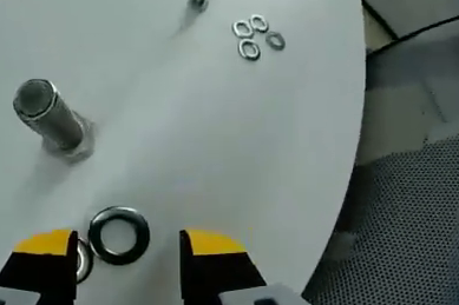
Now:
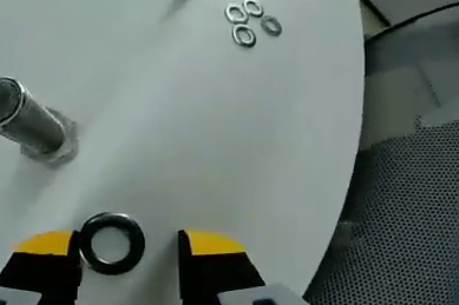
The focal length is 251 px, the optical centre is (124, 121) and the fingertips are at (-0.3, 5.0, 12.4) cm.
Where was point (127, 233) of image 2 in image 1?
[134, 226]
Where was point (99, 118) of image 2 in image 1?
[113, 121]
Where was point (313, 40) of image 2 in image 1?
[316, 55]
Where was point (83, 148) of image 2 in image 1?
[98, 148]
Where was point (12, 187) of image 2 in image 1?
[29, 182]
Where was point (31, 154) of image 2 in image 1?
[51, 149]
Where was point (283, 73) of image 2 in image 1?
[285, 86]
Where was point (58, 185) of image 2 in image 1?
[73, 181]
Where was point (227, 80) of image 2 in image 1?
[232, 91]
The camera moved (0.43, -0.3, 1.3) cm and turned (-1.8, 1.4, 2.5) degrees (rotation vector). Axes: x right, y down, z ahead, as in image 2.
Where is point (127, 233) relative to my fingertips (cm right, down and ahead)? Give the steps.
Same point in image 1: (134, 226)
Lens distortion: small
With the camera's turn undone = (134, 226) rotated by (1.8, -1.4, -2.5) degrees = (132, 216)
Shift in y = 216 − 233 = -17 px
Pixels from centre = 216 − 121 = 95 px
Depth = (focal length × move down − pixels from centre × move ahead) / shift = (251 × (-0.3) − 95 × 1.3) / (-17) = (-75.3 − 123.5) / (-17) = -198.8 / (-17) = 11.7 cm
Right of the camera ≈ 0.1 cm
Down from the camera ≈ 5.6 cm
Offset = (right, down, depth) − fingertips = (0.1, 5.6, 11.7) − (-0.3, 5.0, 12.4) = (0.4, 0.6, -0.7) cm
Is that point where the fingertips would close? yes
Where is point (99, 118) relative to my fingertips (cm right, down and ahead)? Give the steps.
Same point in image 1: (113, 121)
Lens distortion: small
With the camera's turn undone = (113, 121) rotated by (1.8, -1.4, -2.5) degrees = (107, 114)
Shift in x = 107 − 99 = 8 px, too small to triangulate
Depth ≈ 14.4 cm
Right of the camera = (x − centre x) × depth / focal length = (99 − 124) × 14.4 / 251 = -1.4 cm
Down from the camera = (y − centre y) × depth / focal length = (118 − 121) × 14.4 / 251 = -0.2 cm
Offset = (right, down, depth) − fingertips = (-1.4, -0.2, 14.4) − (-0.3, 5.0, 12.4) = (-1.1, -5.2, 2.0) cm
Is that point where the fingertips would close? no
